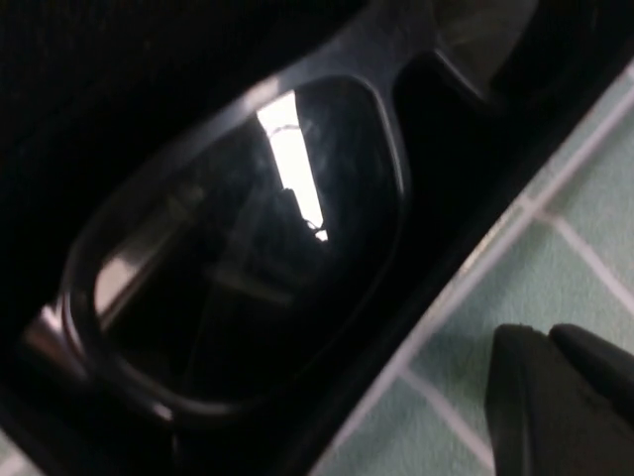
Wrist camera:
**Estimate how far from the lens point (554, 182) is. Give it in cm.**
14.0 cm

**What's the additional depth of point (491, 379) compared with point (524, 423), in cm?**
3.8 cm

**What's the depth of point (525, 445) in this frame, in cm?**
7.0 cm

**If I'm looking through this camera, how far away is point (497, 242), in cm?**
13.4 cm

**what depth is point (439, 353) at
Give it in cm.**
12.6 cm

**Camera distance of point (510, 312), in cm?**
13.1 cm

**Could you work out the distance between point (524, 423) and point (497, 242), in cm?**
6.5 cm

